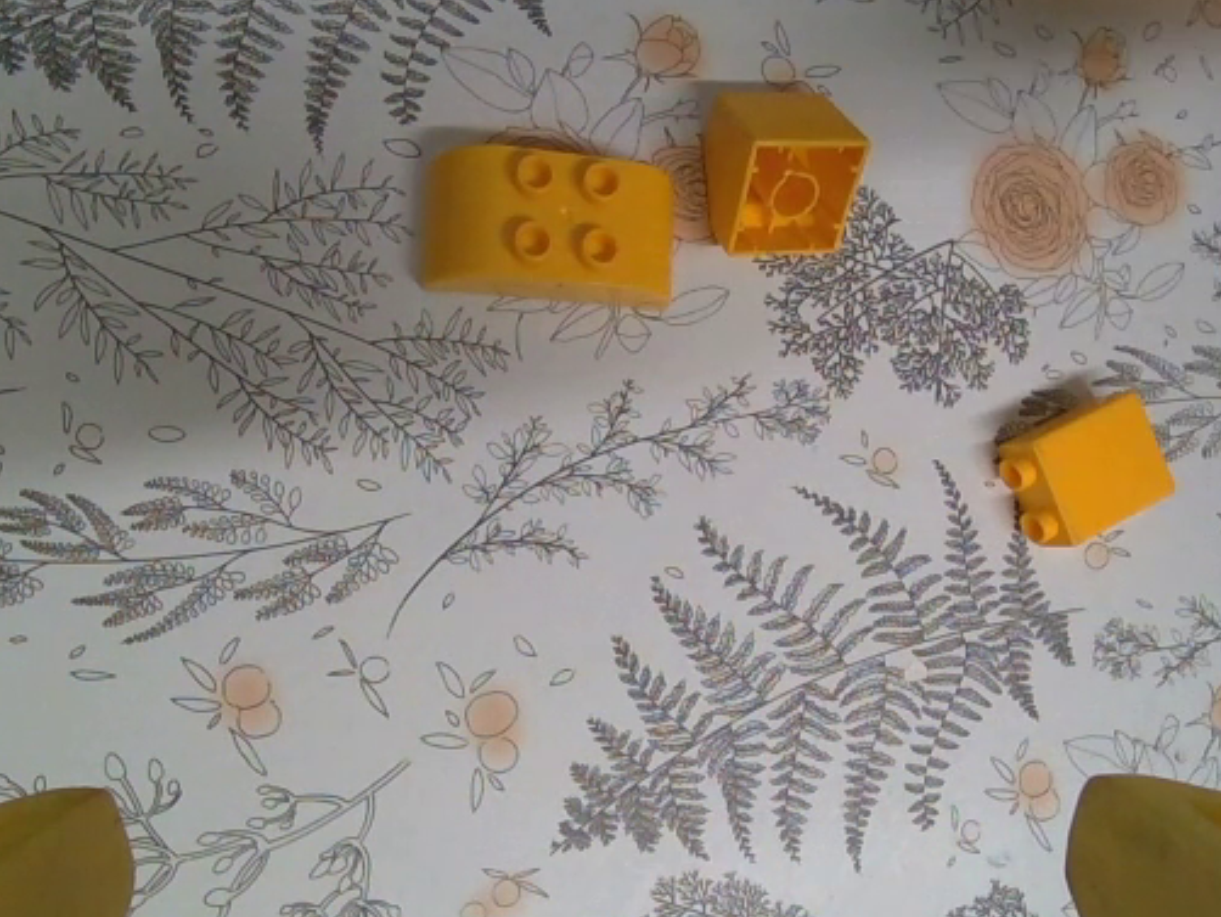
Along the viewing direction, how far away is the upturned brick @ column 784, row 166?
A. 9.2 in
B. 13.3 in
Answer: A
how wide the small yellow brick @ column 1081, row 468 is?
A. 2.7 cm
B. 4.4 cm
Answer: B
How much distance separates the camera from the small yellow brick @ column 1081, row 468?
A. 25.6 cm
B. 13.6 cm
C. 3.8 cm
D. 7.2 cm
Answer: A
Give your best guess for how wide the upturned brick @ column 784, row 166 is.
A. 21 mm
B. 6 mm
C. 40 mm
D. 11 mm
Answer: C
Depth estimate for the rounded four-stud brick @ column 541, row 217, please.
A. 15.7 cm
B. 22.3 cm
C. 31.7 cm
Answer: B
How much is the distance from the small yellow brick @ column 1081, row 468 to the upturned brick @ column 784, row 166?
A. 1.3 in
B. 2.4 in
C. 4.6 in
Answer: C
